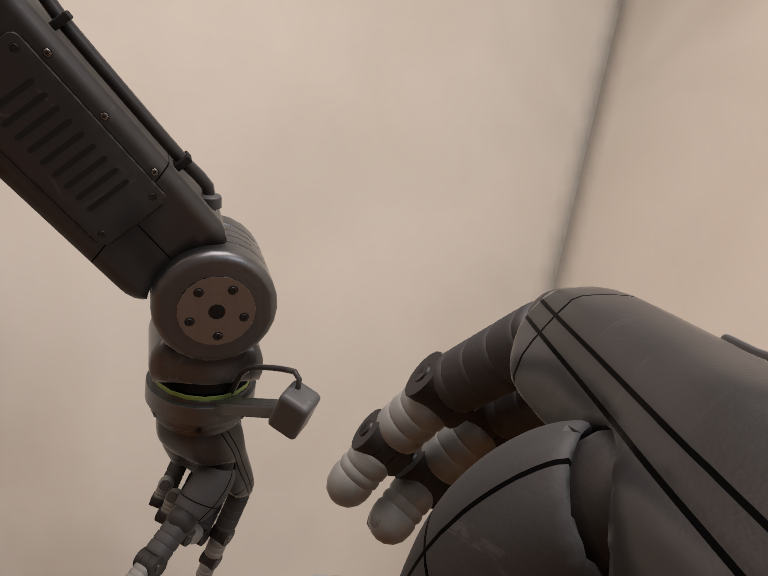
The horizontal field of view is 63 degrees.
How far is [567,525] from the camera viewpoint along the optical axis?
71 mm

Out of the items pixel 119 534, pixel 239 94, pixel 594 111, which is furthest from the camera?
pixel 594 111

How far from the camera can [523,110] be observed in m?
1.016

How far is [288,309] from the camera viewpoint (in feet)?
2.509

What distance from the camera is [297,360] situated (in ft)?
2.497

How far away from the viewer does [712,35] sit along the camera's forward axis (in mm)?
934

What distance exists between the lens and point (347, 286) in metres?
0.810

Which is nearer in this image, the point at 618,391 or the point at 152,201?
the point at 618,391

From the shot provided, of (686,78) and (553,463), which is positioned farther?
(686,78)

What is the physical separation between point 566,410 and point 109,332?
0.656 m

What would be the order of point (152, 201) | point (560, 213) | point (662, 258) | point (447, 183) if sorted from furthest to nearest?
point (560, 213)
point (447, 183)
point (662, 258)
point (152, 201)

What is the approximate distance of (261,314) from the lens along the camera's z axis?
13.45 inches

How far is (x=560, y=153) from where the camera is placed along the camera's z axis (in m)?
1.046

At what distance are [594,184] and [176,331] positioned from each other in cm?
84.7

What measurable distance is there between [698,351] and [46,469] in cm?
67.6

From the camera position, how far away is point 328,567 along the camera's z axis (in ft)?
2.440

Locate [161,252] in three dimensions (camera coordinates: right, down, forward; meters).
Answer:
(-0.113, -0.018, 0.317)

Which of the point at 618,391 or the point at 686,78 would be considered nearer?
the point at 618,391

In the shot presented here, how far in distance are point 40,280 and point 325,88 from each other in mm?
427

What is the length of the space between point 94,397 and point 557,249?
710 mm

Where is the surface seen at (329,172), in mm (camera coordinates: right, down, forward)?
(-72, -152, 820)

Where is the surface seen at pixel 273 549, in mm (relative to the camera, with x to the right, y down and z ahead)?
(-127, 301, 714)

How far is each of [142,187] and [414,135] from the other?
64.4 cm
